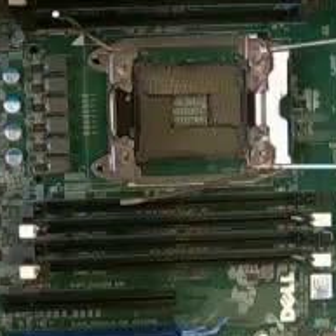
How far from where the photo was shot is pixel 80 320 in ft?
1.182

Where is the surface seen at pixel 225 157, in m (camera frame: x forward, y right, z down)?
(0.372, 0.028, -0.005)

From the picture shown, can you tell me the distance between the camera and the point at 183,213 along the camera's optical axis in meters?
0.368

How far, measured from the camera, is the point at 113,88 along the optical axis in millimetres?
355

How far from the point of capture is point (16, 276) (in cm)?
35.2

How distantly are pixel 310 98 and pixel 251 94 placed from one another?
0.107 ft

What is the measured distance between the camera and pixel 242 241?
0.374 m

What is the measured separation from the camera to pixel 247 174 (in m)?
0.374

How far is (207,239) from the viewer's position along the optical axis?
370 millimetres

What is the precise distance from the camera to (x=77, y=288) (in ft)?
1.177

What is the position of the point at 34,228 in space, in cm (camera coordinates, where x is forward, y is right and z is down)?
(33.8, -6.7, 3.1)

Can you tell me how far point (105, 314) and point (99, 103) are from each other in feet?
0.364

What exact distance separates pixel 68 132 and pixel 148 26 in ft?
0.227

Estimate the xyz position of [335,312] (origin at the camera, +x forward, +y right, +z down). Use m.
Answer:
(0.388, 0.087, 0.077)

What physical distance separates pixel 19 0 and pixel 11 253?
12.9 cm

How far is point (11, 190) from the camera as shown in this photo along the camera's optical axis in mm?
351

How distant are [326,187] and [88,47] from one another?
0.476 ft

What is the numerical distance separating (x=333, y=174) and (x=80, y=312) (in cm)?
15.1
